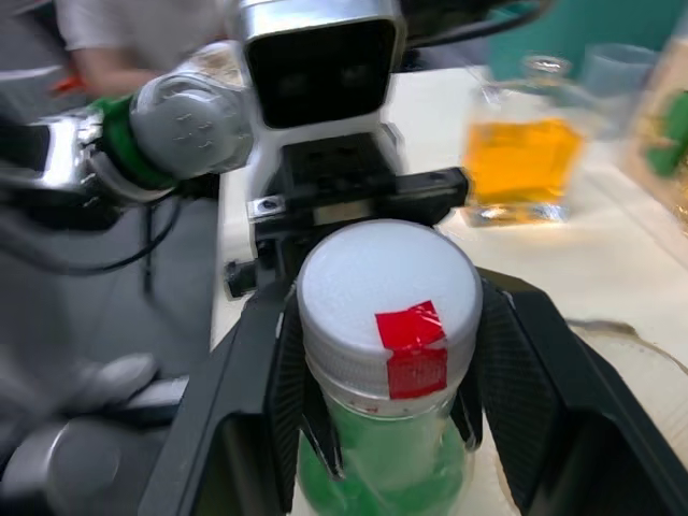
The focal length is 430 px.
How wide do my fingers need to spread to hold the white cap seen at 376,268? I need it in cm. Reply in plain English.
The white cap seen at 376,268 measures 3.2cm across.
